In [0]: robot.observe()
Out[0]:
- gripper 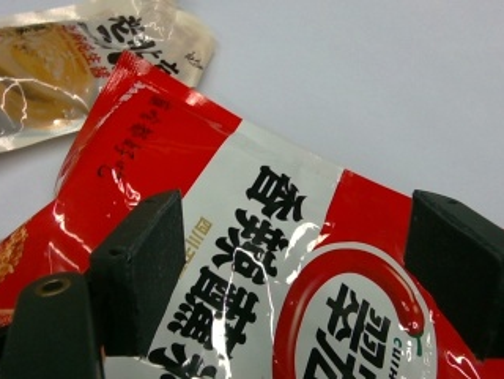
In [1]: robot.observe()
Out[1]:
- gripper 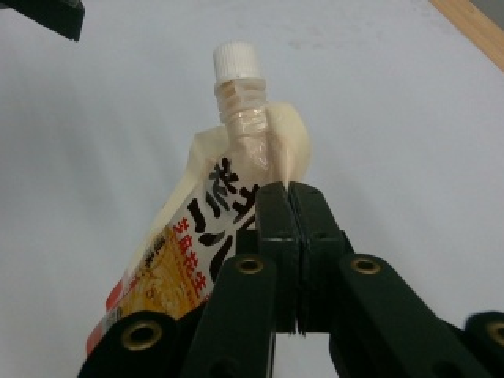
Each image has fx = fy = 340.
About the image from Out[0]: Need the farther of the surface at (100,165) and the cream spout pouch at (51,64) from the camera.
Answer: The cream spout pouch at (51,64)
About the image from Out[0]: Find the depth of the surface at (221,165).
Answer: Approximately 0.150 m
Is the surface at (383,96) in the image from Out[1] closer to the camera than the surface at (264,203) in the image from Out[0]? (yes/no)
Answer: No
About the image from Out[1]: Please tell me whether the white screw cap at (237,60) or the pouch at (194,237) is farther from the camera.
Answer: The pouch
